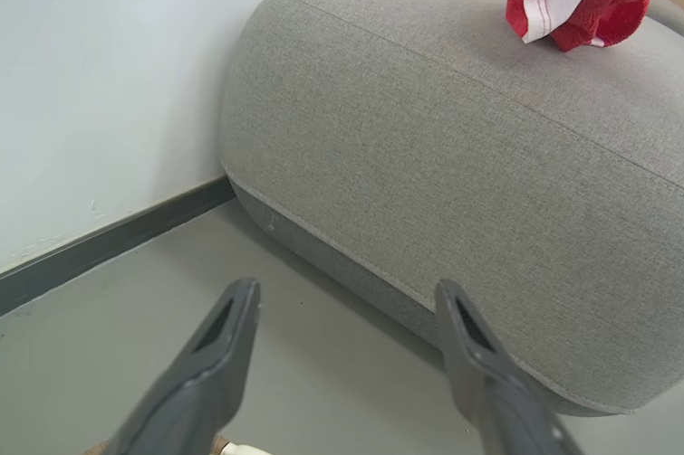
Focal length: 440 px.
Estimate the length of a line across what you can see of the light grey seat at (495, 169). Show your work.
Actual size ≈ 30.3 cm
Opposite edges: (411, 328), (559, 51)
Size in the image = √((559 - 411)² + (328 - 51)²) = 314 px
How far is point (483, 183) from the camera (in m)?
0.368
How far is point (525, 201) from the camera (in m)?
0.358
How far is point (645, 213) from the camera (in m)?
0.329
